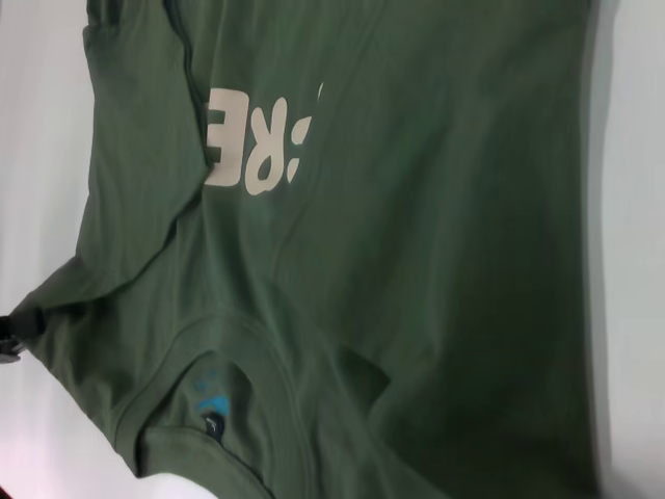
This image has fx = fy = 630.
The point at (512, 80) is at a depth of 22 centimetres.
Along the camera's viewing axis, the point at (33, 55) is 70 centimetres out.
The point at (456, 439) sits 22 centimetres from the camera.
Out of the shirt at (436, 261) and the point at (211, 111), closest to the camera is the shirt at (436, 261).
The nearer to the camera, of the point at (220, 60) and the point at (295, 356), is the point at (295, 356).
